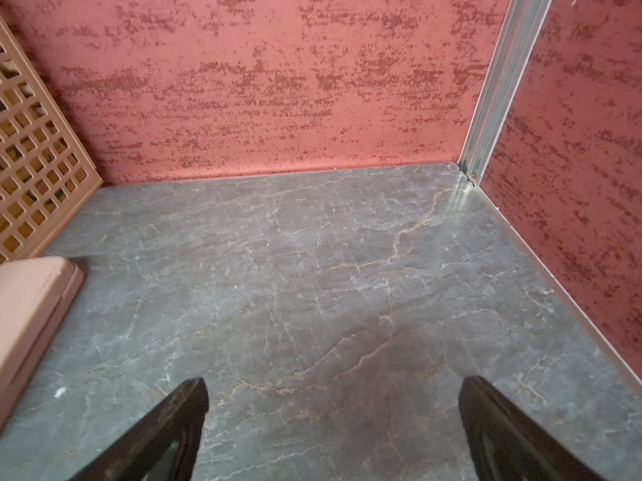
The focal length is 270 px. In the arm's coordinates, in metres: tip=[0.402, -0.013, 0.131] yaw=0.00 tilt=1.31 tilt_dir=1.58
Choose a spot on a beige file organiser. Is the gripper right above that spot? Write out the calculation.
Beige file organiser: at (20, 175)
Going straight down, the gripper lands at: (335, 479)
Offset right in the image ≈ -0.361 m
Offset up in the image ≈ 0.241 m
Image right, in the arm's axes = (cos(yaw), sin(yaw)) = (cos(0.00), sin(0.00)) = (1.000, 0.000)
Image up, in the arm's axes = (-sin(yaw), cos(yaw)) = (0.000, 1.000)
Move = offset right × image right + offset up × image up = -0.361 × (1.000, 0.000) + 0.241 × (0.000, 1.000) = (-0.361, 0.241) m
New position = tip + move = (0.402, -0.013) + (-0.361, 0.241) = (0.041, 0.228) m
Length of the move = √((-0.361)² + 0.241²) = 0.434 m
Lined up (within 0.02 m)? 0.434 ≥ 0.02, so no
